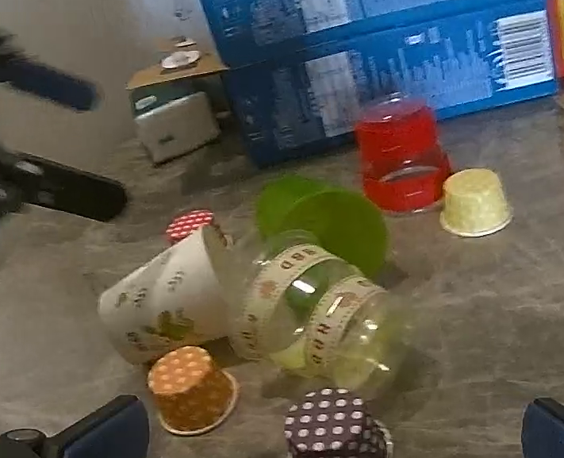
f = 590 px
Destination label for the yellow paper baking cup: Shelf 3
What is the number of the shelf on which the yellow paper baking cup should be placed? Shelf 3
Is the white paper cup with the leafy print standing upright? No, it is on its side.
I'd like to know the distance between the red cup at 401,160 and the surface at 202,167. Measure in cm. Approx. 27.3 centimetres
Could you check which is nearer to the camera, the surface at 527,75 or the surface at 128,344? The surface at 128,344
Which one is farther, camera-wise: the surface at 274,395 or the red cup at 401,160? The red cup at 401,160
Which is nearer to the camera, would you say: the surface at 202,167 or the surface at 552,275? The surface at 552,275
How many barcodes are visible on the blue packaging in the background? One barcode
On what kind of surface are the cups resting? The cups are resting on a grey surface with a mottled, stone-like pattern.
